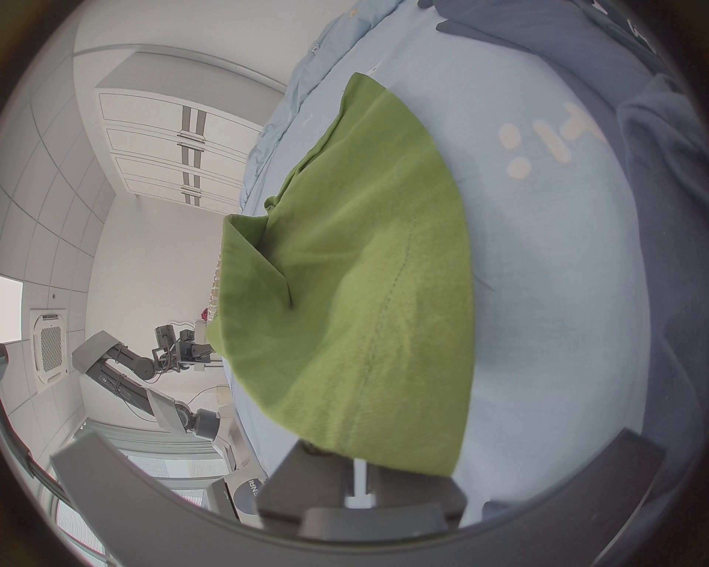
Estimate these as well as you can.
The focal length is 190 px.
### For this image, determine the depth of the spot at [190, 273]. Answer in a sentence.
The spot at [190, 273] sits 105.4 inches from the camera.

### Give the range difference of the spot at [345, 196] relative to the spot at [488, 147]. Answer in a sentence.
How much farther the spot at [345, 196] is than the spot at [488, 147] from the camera: 2.4 inches.

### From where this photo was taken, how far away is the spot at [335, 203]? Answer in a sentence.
Seen from the camera, the spot at [335, 203] lies at a depth of 5.1 inches.

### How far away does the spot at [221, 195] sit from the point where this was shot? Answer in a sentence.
From where the picture was taken, the spot at [221, 195] is about 68.2 inches away.

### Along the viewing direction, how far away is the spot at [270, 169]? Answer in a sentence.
The estimated depth of the spot at [270, 169] from the camera is 20.5 inches.

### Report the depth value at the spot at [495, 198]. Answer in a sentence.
The spot at [495, 198] sits 2.4 inches from the camera.

